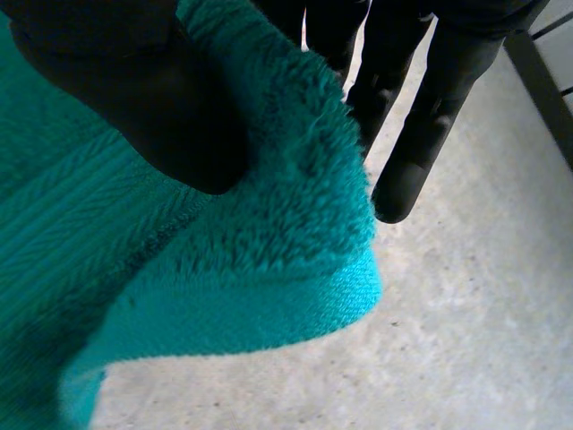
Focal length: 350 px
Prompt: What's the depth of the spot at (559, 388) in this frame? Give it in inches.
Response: 35.0 in

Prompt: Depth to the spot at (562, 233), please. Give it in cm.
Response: 104.9 cm

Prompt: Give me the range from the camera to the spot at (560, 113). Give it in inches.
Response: 43.2 in

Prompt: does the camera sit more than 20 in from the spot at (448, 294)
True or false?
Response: true

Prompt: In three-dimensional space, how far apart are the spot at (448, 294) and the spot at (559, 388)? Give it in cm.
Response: 43.8 cm

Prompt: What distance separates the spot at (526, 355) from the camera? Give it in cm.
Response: 86.1 cm

